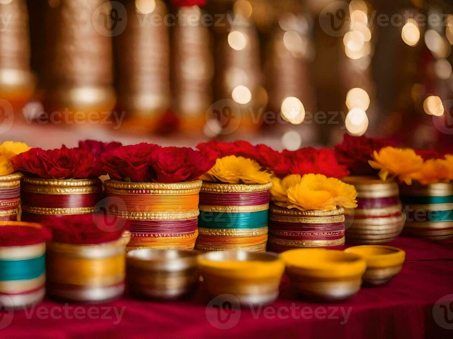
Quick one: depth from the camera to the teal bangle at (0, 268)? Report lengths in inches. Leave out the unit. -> 25.0
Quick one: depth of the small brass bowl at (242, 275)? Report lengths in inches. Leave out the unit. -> 26.0
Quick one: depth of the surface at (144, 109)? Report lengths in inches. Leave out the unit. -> 37.9
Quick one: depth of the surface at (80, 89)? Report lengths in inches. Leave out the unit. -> 36.5
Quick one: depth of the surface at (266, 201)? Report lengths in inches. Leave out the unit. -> 32.6
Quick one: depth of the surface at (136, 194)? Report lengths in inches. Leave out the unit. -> 29.5
